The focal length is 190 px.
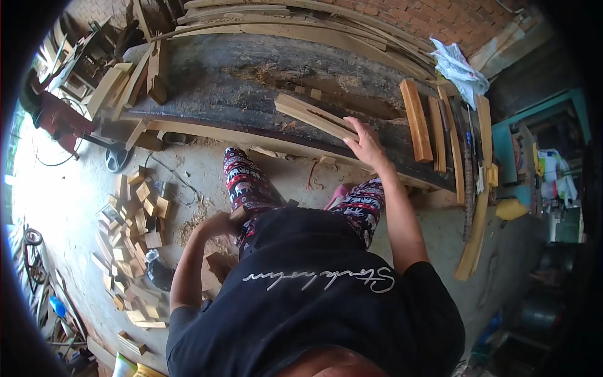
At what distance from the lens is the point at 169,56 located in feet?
1.571

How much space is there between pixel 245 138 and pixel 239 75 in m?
0.263

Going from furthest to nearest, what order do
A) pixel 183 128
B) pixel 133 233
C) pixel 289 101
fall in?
pixel 133 233 > pixel 183 128 > pixel 289 101

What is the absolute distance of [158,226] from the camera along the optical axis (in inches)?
39.55

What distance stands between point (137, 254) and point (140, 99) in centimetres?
107.6

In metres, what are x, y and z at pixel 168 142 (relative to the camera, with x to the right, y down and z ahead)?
(-0.936, -0.325, 1.094)

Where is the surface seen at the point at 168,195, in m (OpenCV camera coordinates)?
(-0.881, 0.042, 1.062)

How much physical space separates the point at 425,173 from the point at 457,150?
19.8cm

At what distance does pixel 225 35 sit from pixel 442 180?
959 millimetres

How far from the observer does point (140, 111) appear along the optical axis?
1.519 feet

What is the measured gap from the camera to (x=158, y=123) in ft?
2.084

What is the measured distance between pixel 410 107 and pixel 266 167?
895 millimetres

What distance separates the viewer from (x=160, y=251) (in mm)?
1021

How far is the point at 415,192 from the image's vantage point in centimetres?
108.2

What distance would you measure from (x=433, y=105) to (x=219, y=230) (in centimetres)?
81.1

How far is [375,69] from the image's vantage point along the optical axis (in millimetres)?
553

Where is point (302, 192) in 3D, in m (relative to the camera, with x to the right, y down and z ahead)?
(0.007, 0.021, 1.165)

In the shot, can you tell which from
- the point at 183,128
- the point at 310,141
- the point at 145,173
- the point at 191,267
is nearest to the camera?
the point at 191,267

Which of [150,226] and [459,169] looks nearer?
[459,169]

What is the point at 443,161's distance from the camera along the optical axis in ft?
1.657

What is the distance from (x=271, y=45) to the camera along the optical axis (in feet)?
1.747

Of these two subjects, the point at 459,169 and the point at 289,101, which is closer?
the point at 289,101

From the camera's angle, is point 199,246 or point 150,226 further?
point 150,226
